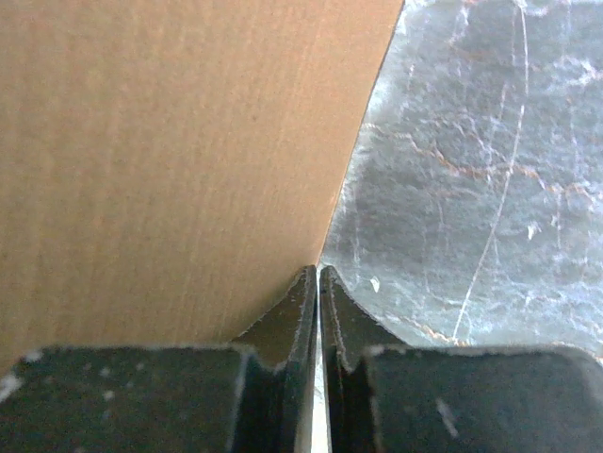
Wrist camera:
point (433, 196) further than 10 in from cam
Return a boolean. False
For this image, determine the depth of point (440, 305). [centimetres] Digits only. 14.4
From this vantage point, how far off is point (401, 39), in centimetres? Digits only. 14.2
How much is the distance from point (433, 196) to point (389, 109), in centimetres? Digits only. 3.6
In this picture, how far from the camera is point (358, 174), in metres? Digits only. 0.154
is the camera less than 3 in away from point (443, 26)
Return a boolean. False
